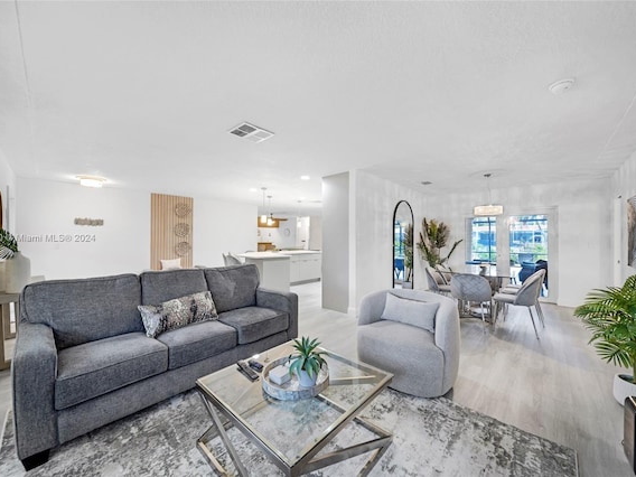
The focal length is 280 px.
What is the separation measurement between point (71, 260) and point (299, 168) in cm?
541

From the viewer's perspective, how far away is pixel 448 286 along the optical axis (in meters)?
4.98

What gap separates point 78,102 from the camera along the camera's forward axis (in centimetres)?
227

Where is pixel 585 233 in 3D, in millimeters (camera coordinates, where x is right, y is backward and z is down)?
(5006, -5367, -95)

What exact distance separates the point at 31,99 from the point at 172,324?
7.21 feet

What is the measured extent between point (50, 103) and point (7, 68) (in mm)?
492

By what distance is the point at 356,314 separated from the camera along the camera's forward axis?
15.1ft

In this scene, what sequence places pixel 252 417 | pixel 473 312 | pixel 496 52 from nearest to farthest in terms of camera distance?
1. pixel 252 417
2. pixel 496 52
3. pixel 473 312

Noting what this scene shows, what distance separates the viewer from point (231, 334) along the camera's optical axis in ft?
8.09

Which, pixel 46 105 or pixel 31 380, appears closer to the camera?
pixel 31 380

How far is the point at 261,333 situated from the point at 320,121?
7.02 feet

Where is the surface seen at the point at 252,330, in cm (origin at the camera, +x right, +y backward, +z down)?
(-63, -261, 88)

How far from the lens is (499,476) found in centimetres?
152

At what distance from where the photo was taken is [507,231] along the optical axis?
6.19 metres

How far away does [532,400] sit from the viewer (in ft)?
7.45

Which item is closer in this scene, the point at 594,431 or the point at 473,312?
the point at 594,431

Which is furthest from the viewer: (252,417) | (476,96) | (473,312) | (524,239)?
(524,239)

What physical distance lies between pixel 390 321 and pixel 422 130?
1.99 meters

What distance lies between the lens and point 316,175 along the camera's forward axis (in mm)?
4927

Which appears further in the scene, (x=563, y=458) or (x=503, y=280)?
(x=503, y=280)

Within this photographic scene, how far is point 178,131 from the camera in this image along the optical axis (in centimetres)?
292

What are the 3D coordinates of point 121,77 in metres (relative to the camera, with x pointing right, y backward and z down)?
(-1.39, -1.92, -1.14)

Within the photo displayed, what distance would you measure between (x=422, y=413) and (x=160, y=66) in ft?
9.91
